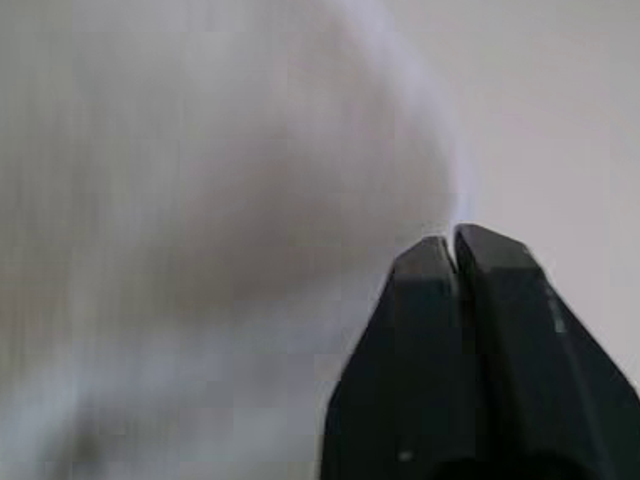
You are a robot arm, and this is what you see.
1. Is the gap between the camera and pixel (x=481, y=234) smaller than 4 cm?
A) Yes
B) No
B)
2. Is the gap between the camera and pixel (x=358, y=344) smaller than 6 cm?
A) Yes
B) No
B)
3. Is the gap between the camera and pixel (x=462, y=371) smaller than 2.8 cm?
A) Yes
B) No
B)
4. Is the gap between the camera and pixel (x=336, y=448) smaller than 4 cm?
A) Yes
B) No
B)
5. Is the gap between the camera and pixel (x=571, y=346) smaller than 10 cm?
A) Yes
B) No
A)
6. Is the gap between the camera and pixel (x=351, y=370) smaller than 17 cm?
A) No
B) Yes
B)
